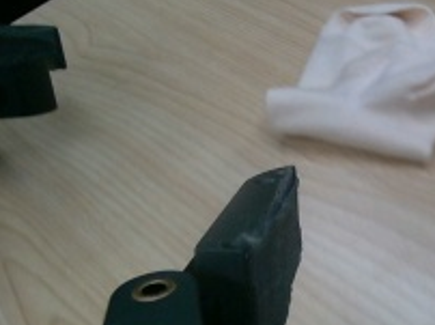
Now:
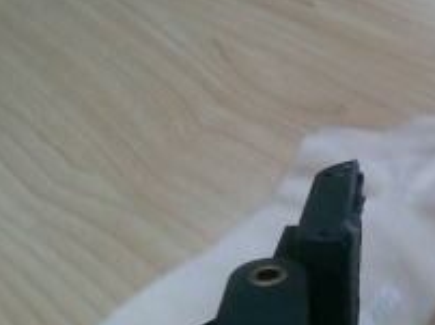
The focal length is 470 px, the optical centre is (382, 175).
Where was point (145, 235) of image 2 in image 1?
[406, 219]
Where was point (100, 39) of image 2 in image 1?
[289, 44]
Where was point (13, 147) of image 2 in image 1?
[252, 147]
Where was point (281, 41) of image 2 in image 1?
out of view
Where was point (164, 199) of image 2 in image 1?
[411, 186]
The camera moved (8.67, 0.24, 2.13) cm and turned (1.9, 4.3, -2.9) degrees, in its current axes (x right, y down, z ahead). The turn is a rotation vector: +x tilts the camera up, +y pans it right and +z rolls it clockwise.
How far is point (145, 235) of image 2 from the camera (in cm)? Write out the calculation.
Match in image 1: (406, 219)
Lens distortion: small
Corrected for the turn = (406, 219) rotated by (-1.9, -4.3, 2.9) degrees = (368, 235)
Parallax in x = 368 − 145 = 223 px
Pixels from centre = 368 − 382 = -14 px
Depth = (focal length × move right − pixels from centre × move ahead) / parallax = (470 × 8.67 − (-14) × 2.13) / 223 = (4074.9 − (-29.82)) / 223 = 4104.72 / 223 = 18.4 cm
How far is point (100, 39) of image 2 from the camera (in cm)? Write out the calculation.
Match in image 1: (289, 44)
Lens distortion: small
Corrected for the turn = (289, 44) rotated by (-1.9, -4.3, 2.9) degrees = (259, 53)
Parallax in x = 259 − 100 = 159 px
Pixels from centre = 259 − 382 = -123 px
Depth = (focal length × move right − pixels from centre × move ahead) / parallax = (470 × 8.67 − (-123) × 2.13) / 159 = (4074.9 − (-261.99)) / 159 = 4336.89 / 159 = 27.3 cm
